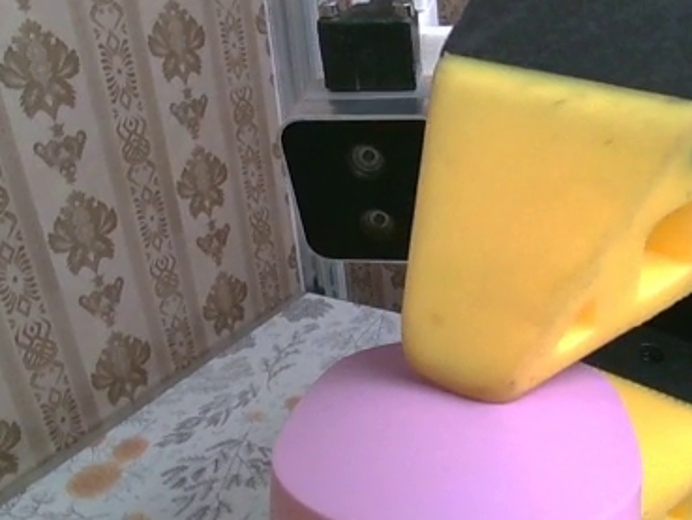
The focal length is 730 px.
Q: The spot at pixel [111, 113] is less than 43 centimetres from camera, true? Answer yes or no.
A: No.
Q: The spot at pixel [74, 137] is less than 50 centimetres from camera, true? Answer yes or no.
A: No.
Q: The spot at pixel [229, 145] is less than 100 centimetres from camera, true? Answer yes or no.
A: Yes.
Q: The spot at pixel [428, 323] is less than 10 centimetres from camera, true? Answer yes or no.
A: Yes.
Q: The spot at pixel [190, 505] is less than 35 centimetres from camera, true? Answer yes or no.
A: No.
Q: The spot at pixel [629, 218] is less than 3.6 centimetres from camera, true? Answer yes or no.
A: No.
